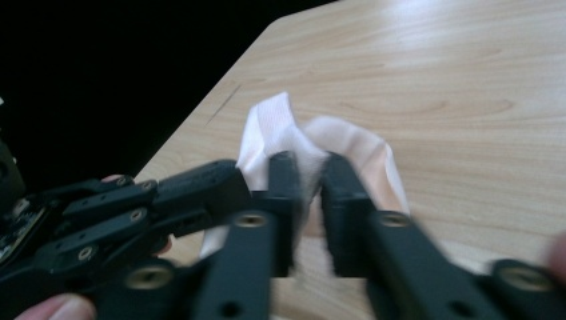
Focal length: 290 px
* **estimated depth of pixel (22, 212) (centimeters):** 14.2
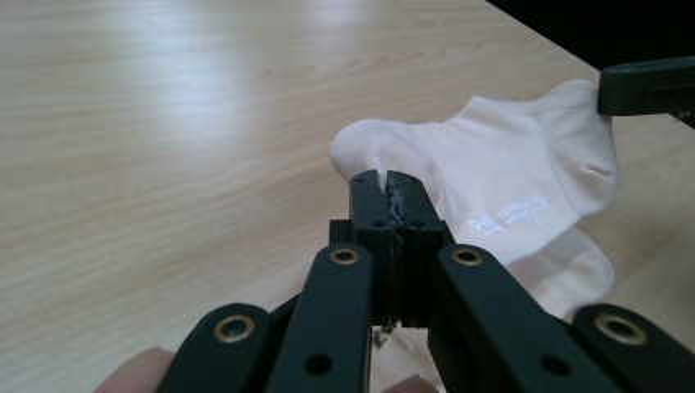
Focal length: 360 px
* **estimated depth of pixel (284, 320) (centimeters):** 6.8
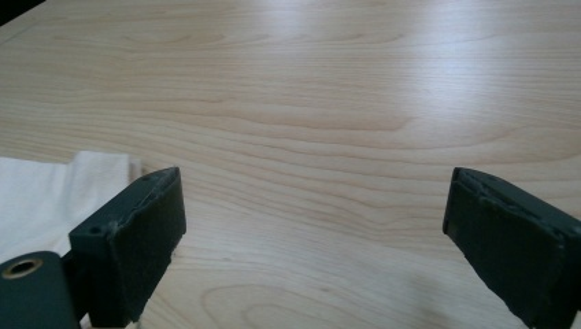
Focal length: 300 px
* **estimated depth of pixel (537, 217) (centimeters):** 6.3
